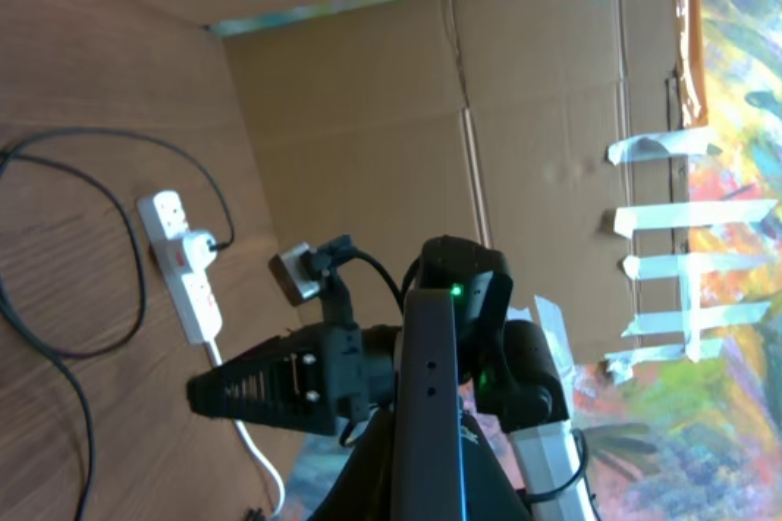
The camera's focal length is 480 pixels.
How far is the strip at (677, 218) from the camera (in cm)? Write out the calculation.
Real span ≈ 32.4 cm
Opposite edges: (613, 223), (770, 211)
Span in the image = sqrt((770 - 613)^2 + (223 - 211)^2) = 157 px
Depth = focal length * real span / span in the image = 480 * 32.4 / 157 = 99.1 cm
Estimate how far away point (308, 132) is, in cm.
94.8
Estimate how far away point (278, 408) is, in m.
0.272
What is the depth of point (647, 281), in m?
1.026
